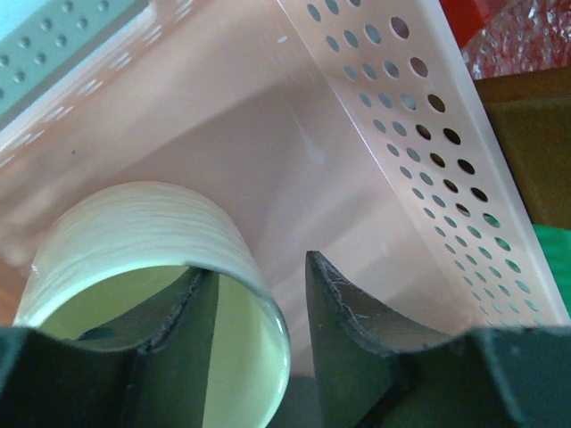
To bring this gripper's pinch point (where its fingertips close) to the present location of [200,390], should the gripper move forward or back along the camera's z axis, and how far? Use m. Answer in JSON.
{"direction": "back", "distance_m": 0.028}

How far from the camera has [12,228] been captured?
0.553 ft

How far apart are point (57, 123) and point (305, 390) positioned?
0.654 ft

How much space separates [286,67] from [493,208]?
4.37 inches

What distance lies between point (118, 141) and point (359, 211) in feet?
0.439

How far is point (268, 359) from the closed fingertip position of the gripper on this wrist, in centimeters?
3.6

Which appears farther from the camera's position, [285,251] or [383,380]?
[285,251]

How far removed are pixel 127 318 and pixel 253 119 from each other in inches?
5.02

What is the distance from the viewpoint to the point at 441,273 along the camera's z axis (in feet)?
0.847

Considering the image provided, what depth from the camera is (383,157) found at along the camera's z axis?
209 millimetres

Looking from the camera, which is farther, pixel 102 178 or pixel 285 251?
pixel 285 251

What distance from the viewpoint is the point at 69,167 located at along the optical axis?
0.168m

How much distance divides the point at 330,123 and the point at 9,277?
0.175 meters

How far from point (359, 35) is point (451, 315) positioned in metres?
0.208

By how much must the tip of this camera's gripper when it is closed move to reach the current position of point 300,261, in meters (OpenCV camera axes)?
(0.017, 0.008, 0.074)

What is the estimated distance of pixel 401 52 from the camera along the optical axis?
13.3 cm

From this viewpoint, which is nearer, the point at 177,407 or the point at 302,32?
the point at 177,407

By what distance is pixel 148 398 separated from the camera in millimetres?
69

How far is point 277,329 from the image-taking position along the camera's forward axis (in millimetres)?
134

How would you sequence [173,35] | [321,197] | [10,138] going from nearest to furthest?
[10,138] < [173,35] < [321,197]

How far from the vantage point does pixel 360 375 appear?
0.251 feet

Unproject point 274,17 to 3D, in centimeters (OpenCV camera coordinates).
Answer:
(-0.5, -9.0, 17.5)

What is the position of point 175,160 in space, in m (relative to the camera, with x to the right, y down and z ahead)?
(-0.053, -0.026, 0.182)

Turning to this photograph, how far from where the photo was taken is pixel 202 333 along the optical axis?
0.120 m

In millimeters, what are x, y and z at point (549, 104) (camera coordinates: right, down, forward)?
(77, -32, 116)

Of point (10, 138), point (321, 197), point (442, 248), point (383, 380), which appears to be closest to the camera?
point (383, 380)

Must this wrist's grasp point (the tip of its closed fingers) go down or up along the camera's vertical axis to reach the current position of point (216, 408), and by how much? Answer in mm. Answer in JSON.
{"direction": "down", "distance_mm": 59}
